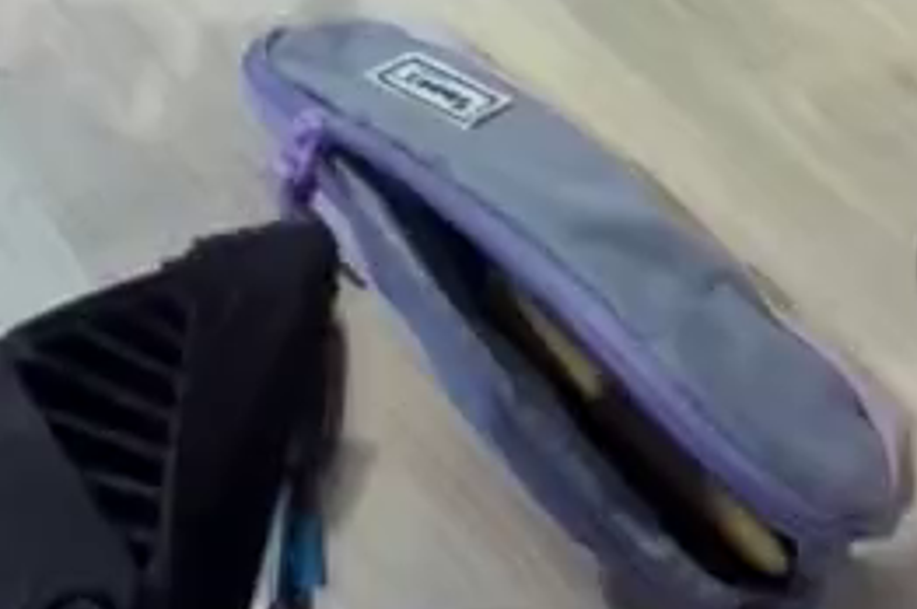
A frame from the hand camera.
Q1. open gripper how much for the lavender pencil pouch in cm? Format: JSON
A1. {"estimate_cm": 7.7}

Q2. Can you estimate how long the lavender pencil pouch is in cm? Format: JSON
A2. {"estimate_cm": 21.3}

